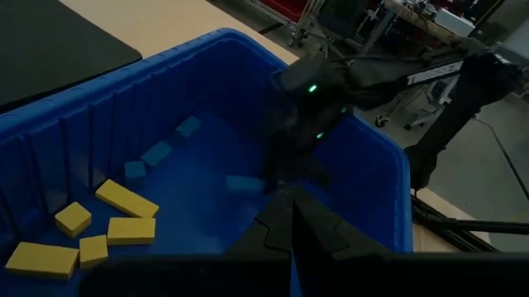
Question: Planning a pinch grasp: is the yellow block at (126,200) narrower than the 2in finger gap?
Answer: yes

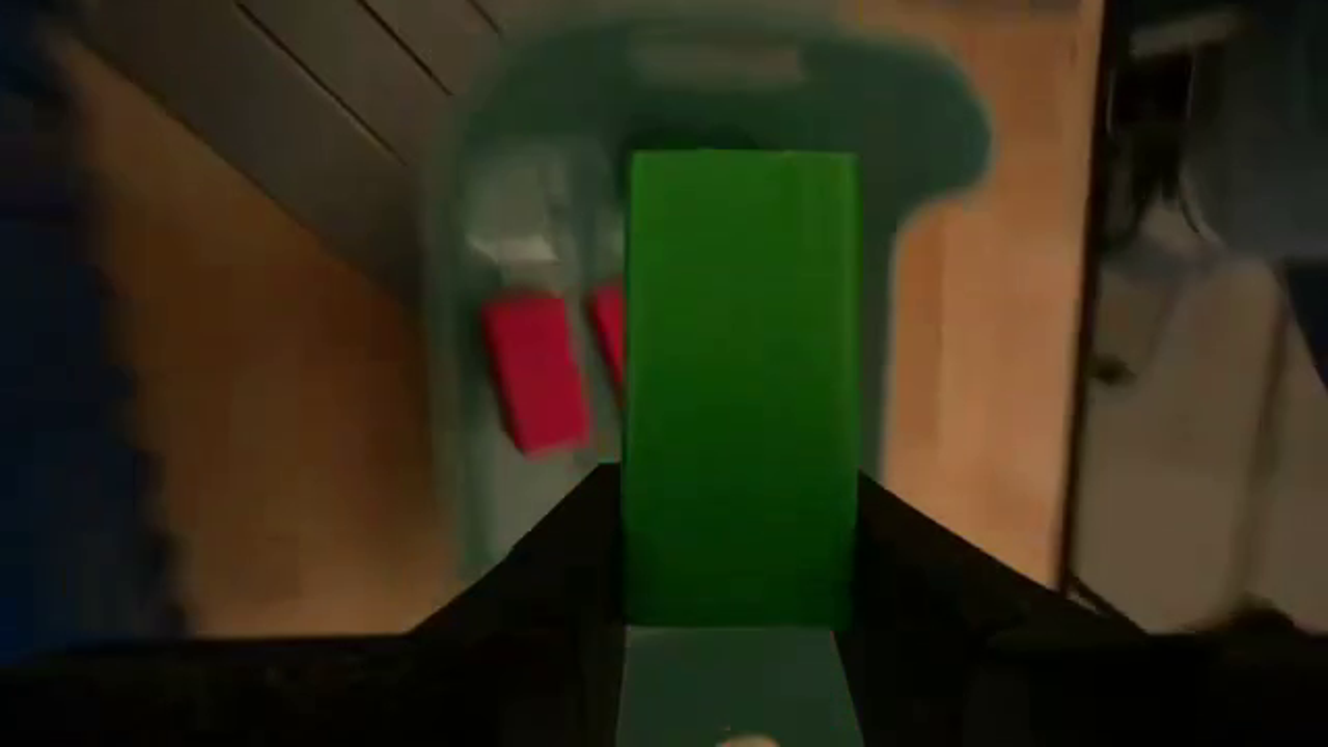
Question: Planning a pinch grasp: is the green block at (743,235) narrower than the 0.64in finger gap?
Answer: no

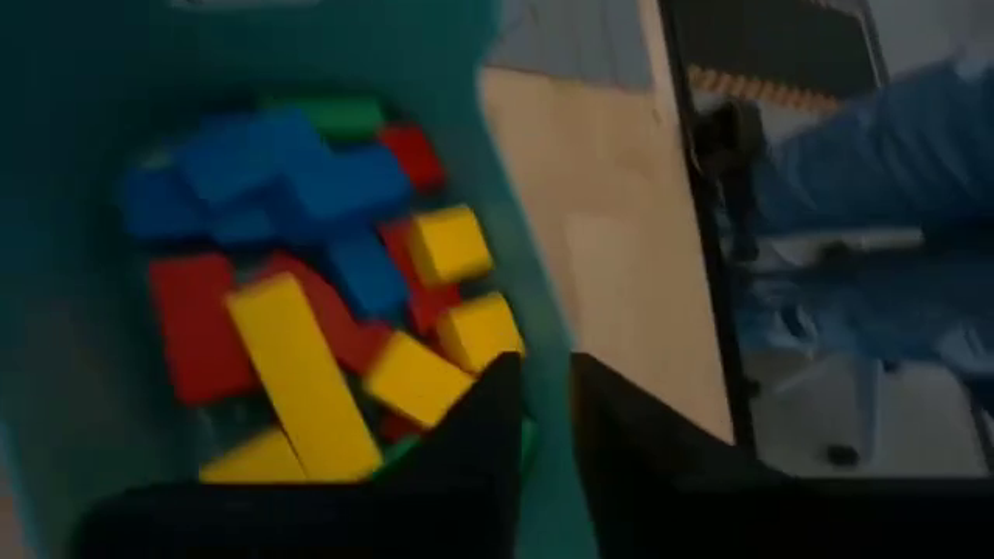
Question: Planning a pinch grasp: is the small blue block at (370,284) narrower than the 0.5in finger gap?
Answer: no

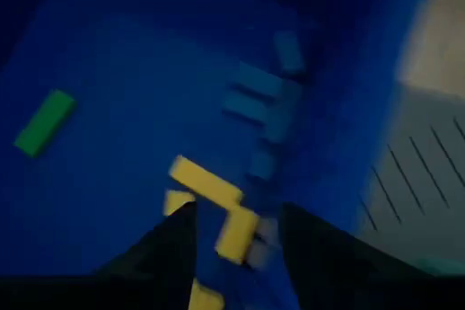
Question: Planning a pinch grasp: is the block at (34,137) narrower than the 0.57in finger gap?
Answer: no

